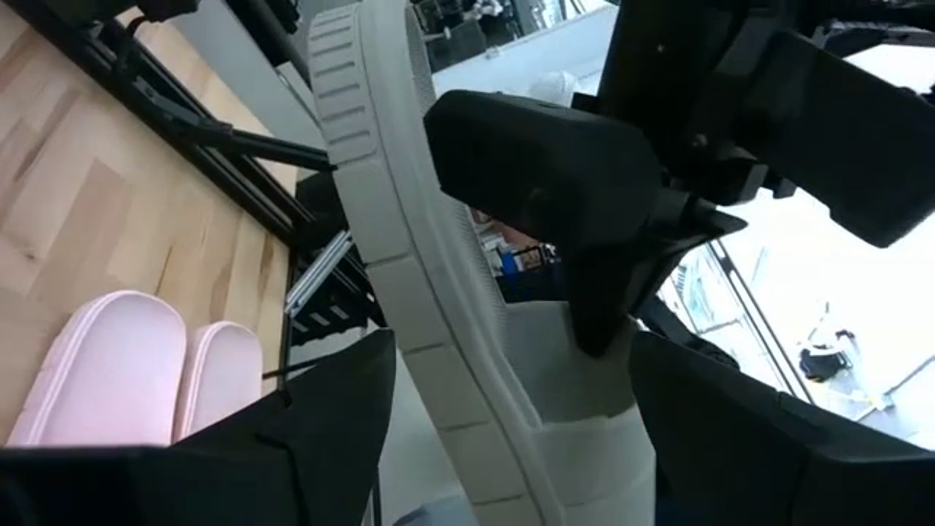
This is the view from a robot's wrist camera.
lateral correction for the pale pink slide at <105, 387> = Left.
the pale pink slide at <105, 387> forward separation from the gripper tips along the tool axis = 157 millimetres.
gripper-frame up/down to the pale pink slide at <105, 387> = Down 119 millimetres.
